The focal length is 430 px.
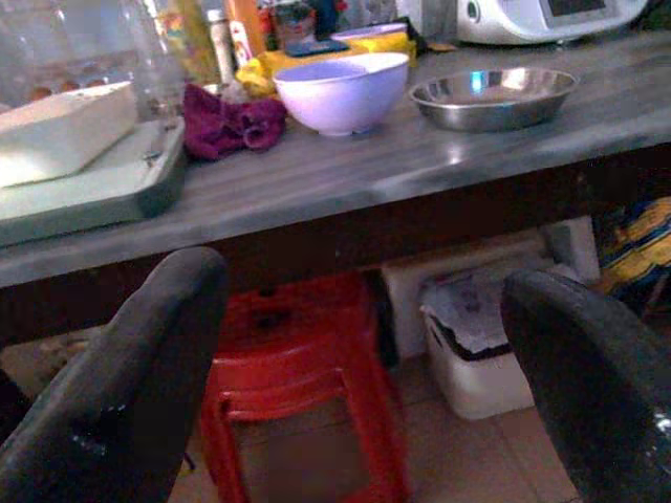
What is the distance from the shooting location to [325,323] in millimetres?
592

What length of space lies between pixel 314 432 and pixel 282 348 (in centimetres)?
49.3

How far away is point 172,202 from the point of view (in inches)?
13.57

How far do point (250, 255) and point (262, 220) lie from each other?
35mm

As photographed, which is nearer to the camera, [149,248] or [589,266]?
[149,248]

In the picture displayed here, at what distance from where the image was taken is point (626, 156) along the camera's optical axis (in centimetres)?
37.2

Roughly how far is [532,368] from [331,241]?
26.4 centimetres

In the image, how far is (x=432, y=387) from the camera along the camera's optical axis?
1.04m

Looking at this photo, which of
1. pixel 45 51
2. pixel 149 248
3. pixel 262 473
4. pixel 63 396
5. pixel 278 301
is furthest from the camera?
pixel 262 473

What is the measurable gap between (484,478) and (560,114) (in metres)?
0.74

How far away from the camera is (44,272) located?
303mm

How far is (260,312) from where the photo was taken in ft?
2.07

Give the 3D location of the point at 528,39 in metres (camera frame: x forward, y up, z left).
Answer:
(0.680, 0.341, -0.303)

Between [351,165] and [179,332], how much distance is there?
308mm

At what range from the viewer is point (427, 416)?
0.98 m

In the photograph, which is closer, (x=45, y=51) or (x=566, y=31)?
(x=566, y=31)

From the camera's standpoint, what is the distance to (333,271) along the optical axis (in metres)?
0.38

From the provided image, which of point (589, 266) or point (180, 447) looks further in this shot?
point (589, 266)

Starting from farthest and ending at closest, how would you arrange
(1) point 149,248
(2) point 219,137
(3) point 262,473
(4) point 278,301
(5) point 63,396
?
(3) point 262,473 → (4) point 278,301 → (2) point 219,137 → (1) point 149,248 → (5) point 63,396

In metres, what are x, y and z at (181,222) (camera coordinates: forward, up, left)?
(0.314, 0.021, 0.117)

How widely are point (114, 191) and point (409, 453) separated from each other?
818 mm

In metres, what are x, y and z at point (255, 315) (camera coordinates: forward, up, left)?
(0.627, -0.095, 0.125)

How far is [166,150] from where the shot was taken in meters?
0.41
